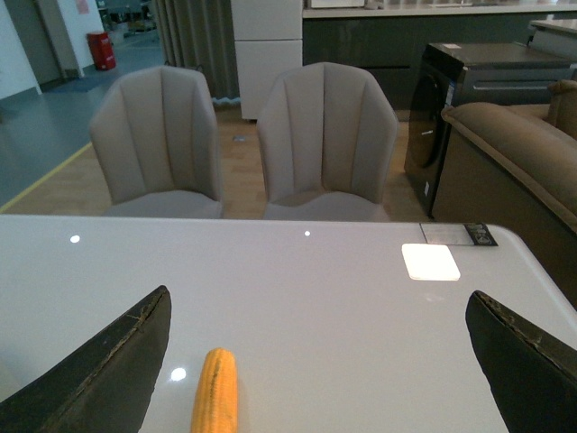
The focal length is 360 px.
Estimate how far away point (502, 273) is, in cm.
63.1
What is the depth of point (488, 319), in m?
0.09
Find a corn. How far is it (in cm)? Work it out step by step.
Pixel: (215, 409)
Edge pixels: (196, 390), (236, 391)
Size in the image = √((236 - 196)² + (391 - 390)²) = 40 px
True size ≈ 4.3 cm
Distance = focal length · true size / size in the image = 360 · 4.3 / 40 = 38.7 cm
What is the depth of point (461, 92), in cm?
167.1
